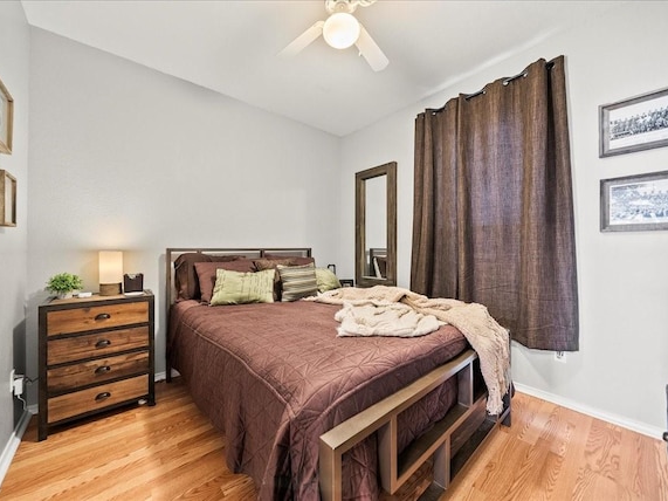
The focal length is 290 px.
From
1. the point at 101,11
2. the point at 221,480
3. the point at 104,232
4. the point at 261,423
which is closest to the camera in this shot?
the point at 261,423

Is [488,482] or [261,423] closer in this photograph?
[261,423]

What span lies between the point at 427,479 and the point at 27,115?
132 inches

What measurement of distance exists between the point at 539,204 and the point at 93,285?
3.45m

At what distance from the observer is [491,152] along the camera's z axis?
2491 millimetres

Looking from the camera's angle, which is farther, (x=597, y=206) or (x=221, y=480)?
(x=597, y=206)

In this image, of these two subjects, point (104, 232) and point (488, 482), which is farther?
point (104, 232)

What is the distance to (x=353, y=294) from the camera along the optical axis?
2535mm

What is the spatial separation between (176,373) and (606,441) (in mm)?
3163

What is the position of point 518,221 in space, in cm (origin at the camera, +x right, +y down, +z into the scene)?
(144, -23, 234)

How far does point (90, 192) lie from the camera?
86.4 inches

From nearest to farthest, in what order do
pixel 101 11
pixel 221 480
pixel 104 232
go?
pixel 221 480 < pixel 101 11 < pixel 104 232

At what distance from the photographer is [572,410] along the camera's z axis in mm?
2175

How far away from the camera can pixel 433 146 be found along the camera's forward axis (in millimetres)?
2936

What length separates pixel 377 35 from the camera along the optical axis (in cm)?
215

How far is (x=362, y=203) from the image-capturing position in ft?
12.5

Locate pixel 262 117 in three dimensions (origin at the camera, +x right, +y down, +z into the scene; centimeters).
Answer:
(-82, -151, 326)

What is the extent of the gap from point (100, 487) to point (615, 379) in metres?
3.09

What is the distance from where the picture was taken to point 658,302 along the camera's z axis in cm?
187

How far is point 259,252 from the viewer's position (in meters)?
3.19

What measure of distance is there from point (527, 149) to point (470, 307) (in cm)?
129

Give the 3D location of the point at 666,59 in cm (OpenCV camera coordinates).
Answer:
(199, -115, 183)

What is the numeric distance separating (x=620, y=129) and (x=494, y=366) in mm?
1774
